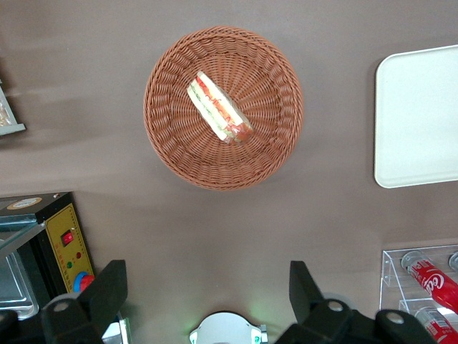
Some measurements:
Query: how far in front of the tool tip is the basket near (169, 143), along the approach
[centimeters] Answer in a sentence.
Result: Projected onto the approach axis, the distance from the fingertips to the basket comes to 40.3cm.
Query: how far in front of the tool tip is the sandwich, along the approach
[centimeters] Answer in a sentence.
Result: Projected onto the approach axis, the distance from the fingertips to the sandwich comes to 32.0cm.
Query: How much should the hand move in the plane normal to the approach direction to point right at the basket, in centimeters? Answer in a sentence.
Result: In the wrist camera view, aligning the jaws with the basket takes a move of 10.8cm left and 5.0cm up.
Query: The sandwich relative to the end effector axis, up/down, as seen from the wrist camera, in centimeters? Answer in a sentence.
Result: Viewed through the wrist-mounted camera, the sandwich is displaced vertically from the gripper's boresight by 11.3cm up.
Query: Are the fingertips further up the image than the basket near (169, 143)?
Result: No.
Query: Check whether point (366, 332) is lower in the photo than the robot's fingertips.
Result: Yes.
